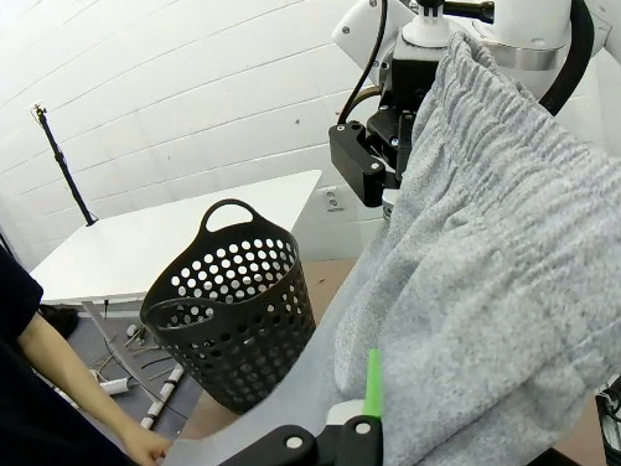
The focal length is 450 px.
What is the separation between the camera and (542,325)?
0.073m

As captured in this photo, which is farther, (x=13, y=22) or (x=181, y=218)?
(x=13, y=22)

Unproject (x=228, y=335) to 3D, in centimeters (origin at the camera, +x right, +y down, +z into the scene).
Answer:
(-9.8, 12.2, 52.1)

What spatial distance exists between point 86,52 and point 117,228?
104.5cm

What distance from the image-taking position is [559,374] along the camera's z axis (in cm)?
6.8

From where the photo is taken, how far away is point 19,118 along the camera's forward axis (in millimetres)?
2274

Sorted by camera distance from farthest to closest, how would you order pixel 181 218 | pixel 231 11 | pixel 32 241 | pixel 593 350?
pixel 32 241 > pixel 231 11 > pixel 181 218 > pixel 593 350

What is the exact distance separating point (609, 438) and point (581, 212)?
24.85 inches

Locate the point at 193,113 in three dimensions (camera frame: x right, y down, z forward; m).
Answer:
(-0.544, -0.556, 1.994)

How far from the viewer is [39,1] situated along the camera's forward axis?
6.057ft

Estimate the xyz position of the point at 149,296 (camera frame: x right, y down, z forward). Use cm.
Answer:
(-24.2, 9.6, 64.0)

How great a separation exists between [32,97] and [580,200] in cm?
278.5

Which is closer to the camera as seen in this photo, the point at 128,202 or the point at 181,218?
the point at 181,218

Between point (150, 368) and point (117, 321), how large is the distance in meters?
0.710

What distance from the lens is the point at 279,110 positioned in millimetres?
1880

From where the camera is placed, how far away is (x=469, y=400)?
74 millimetres

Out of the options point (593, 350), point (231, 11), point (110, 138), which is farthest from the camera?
point (110, 138)

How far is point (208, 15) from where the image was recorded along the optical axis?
1752 mm

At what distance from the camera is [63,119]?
2.204 meters

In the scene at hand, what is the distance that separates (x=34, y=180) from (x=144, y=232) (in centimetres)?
162.5

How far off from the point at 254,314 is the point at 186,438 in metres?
0.267

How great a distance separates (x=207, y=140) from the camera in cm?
204.2

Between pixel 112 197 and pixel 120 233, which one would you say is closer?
pixel 120 233
